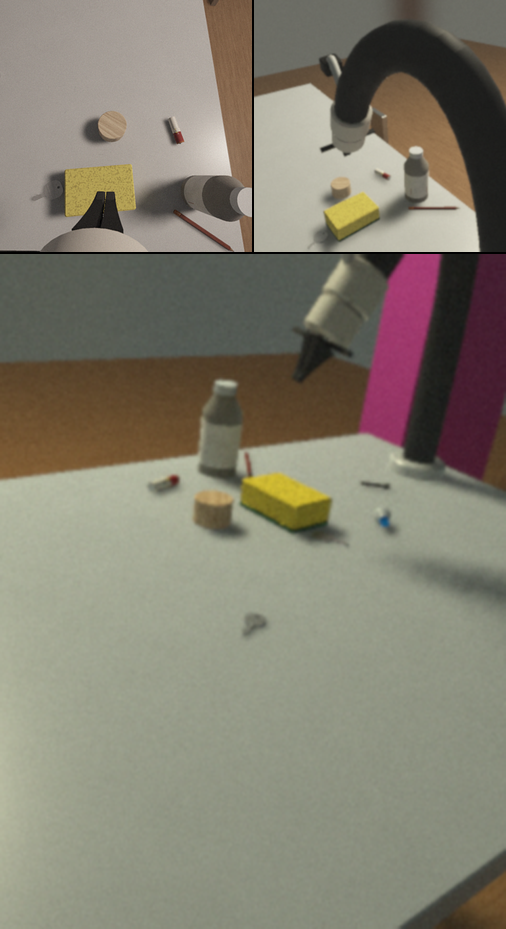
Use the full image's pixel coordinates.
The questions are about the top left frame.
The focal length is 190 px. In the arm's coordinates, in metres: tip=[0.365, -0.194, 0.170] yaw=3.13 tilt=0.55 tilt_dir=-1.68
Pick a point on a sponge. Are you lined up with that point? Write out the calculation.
Sponge: at (96, 180)
Going straight down, the gripper lands at: (106, 186)
Error right in the picture: about -0.016 m
Error up in the picture: about 0.008 m
Picture right, in the arm's axes = (cos(yaw), sin(yaw)) = (cos(3.13), sin(3.13)) = (-1.000, 0.012)
Picture up, in the arm's axes = (-sin(yaw), cos(yaw)) = (-0.012, -1.000)
Move = error right * picture right + error up * picture up = -0.016 * (-1.000, 0.012) + 0.008 * (-0.012, -1.000) = (0.016, -0.008) m
Target = tip + move = (0.365, -0.194) + (0.016, -0.008) = (0.381, -0.202) m
Distance to move = sqrt(0.016^2 + (-0.008)^2) = 0.018 m
Lined up (within 0.02 m)? 0.018 < 0.02, so yes
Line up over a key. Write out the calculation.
Key: at (51, 190)
Going straight down, the gripper lands at: (106, 186)
Error right in the picture: about -0.089 m
Error up in the picture: about -0.010 m
Picture right, in the arm's axes = (cos(yaw), sin(yaw)) = (cos(3.13), sin(3.13)) = (-1.000, 0.012)
Picture up, in the arm's axes = (-sin(yaw), cos(yaw)) = (-0.012, -1.000)
Move = error right * picture right + error up * picture up = -0.089 * (-1.000, 0.012) + (-0.010) * (-0.012, -1.000) = (0.089, 0.009) m
Target = tip + move = (0.365, -0.194) + (0.089, 0.009) = (0.454, -0.185) m
Distance to move = sqrt(0.089^2 + 0.009^2) = 0.089 m
Lined up before the move (within 0.02 m)? 0.089 >= 0.02, so no
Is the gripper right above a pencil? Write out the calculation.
Pencil: at (202, 230)
Going straight down, the gripper lands at: (106, 186)
Error right in the picture: about 0.161 m
Error up in the picture: about -0.067 m
Picture right, in the arm's axes = (cos(yaw), sin(yaw)) = (cos(3.13), sin(3.13)) = (-1.000, 0.012)
Picture up, in the arm's axes = (-sin(yaw), cos(yaw)) = (-0.012, -1.000)
Move = error right * picture right + error up * picture up = 0.161 * (-1.000, 0.012) + (-0.067) * (-0.012, -1.000) = (-0.160, 0.069) m
Target = tip + move = (0.365, -0.194) + (-0.160, 0.069) = (0.205, -0.125) m
Distance to move = sqrt((-0.160)^2 + 0.069^2) = 0.174 m
Lined up (within 0.02 m)? 0.174 >= 0.02, so no
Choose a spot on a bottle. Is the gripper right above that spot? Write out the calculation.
Bottle: at (218, 196)
Going straight down, the gripper lands at: (106, 186)
Error right in the picture: about 0.136 m
Error up in the picture: about -0.005 m
Picture right, in the arm's axes = (cos(yaw), sin(yaw)) = (cos(3.13), sin(3.13)) = (-1.000, 0.012)
Picture up, in the arm's axes = (-sin(yaw), cos(yaw)) = (-0.012, -1.000)
Move = error right * picture right + error up * picture up = 0.136 * (-1.000, 0.012) + (-0.005) * (-0.012, -1.000) = (-0.136, 0.007) m
Target = tip + move = (0.365, -0.194) + (-0.136, 0.007) = (0.229, -0.187) m
Distance to move = sqrt((-0.136)^2 + 0.007^2) = 0.136 m
Lined up (within 0.02 m)? 0.136 >= 0.02, so no
